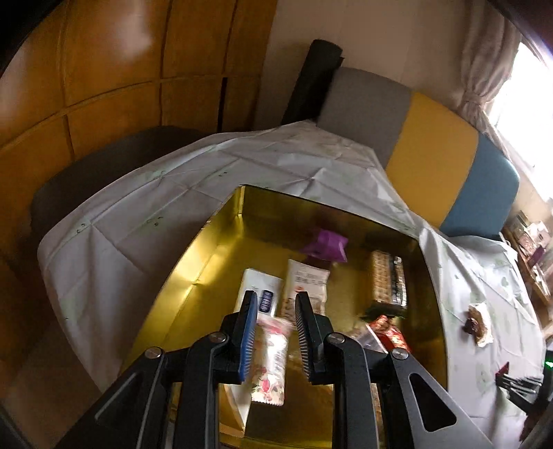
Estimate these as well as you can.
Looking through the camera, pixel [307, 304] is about 4.2 in away.
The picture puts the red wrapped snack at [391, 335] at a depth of 7.1 in.
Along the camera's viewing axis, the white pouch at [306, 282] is 9.0 in out.
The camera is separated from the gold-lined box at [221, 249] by 10.0 in.
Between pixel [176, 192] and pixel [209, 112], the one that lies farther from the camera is pixel [209, 112].
